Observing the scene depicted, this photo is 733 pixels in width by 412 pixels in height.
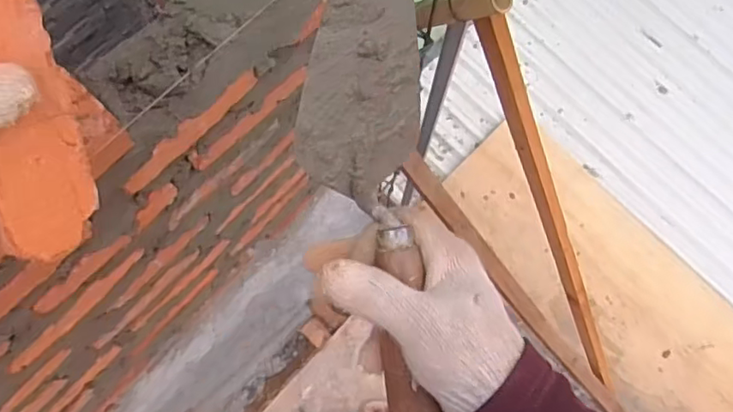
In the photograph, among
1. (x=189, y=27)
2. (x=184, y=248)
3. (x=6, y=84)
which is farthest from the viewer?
(x=184, y=248)

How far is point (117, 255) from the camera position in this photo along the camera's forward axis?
0.658m

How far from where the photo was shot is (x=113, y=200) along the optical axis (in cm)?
56.4

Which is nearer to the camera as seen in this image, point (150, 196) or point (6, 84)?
point (6, 84)

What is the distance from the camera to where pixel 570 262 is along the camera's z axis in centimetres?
174.5

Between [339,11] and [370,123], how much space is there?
0.072m

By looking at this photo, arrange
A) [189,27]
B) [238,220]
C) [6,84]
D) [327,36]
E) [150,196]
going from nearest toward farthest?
[6,84] < [327,36] < [189,27] < [150,196] < [238,220]

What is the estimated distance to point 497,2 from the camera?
970 millimetres

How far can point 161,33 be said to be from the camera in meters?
0.552

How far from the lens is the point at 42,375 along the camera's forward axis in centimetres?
73.1

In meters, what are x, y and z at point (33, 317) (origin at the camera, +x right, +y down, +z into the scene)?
(-0.345, 0.113, 0.615)

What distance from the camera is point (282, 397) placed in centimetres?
128.1

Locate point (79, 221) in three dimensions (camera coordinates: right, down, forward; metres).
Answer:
(-0.151, 0.008, 0.308)

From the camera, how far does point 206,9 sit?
0.553 metres

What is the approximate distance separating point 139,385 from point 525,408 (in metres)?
0.934

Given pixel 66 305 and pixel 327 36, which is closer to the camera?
pixel 327 36

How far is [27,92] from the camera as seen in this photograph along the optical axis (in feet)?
0.835

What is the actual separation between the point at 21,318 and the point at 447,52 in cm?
93.7

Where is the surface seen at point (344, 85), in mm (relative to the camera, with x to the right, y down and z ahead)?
(-13, -72, 343)

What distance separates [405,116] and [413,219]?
0.229 feet

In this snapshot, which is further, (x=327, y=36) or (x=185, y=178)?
(x=185, y=178)

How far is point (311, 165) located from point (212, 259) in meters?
0.635

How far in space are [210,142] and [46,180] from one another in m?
0.355
